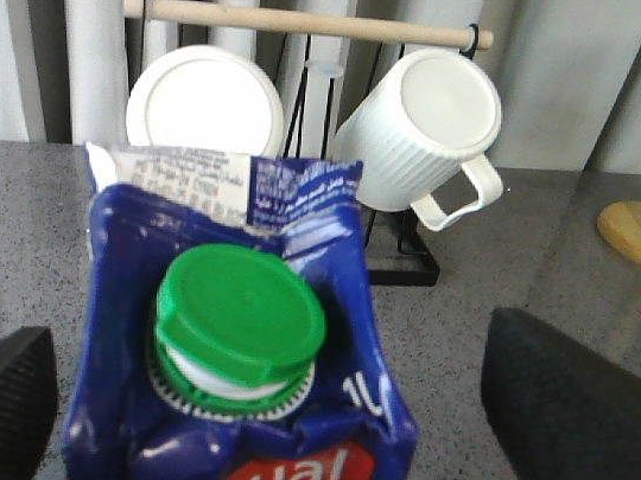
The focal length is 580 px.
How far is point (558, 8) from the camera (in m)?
0.572
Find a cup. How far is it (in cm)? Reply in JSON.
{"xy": [429, 121], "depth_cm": 34.3}
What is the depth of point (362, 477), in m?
0.105
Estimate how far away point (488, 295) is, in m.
0.441
